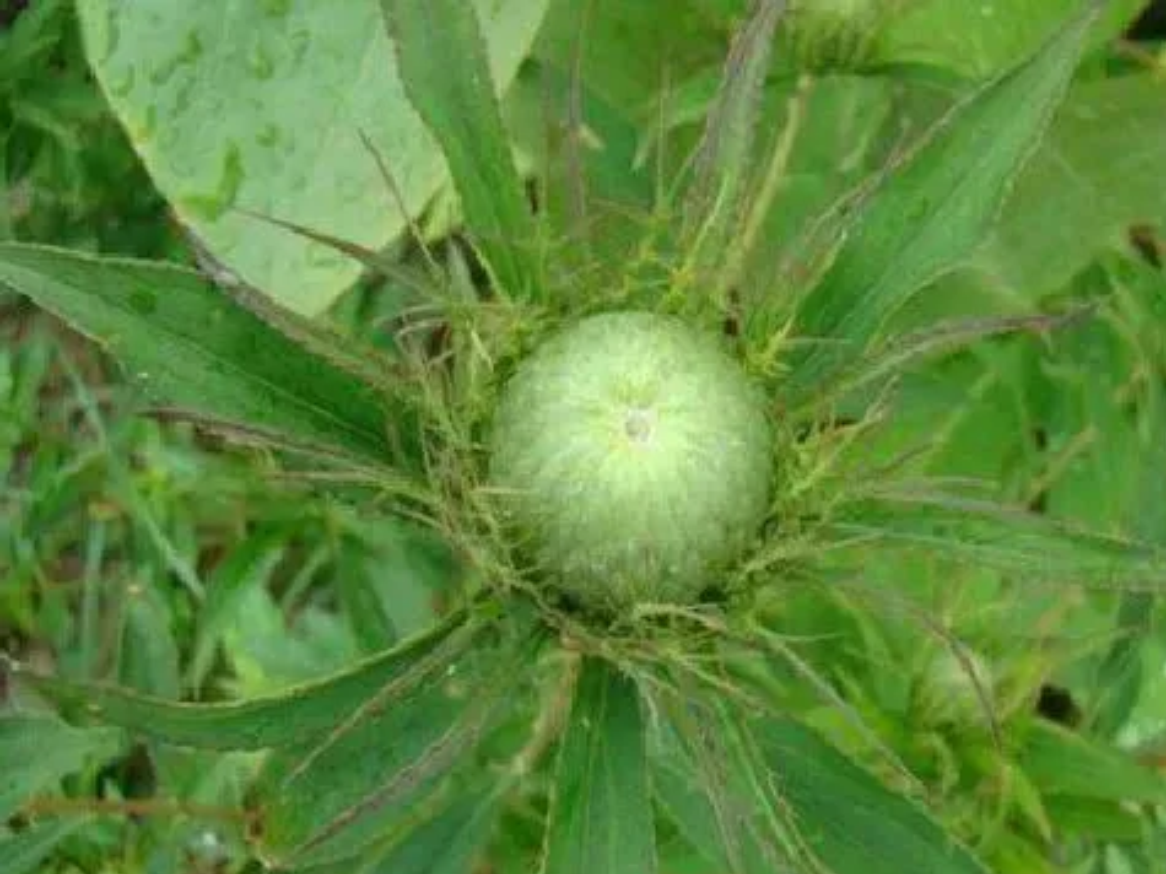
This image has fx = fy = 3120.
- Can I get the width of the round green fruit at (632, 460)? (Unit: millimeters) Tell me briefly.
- Roughly 24 mm.
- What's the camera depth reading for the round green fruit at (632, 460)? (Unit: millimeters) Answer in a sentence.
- The camera is 256 mm from the round green fruit at (632, 460).
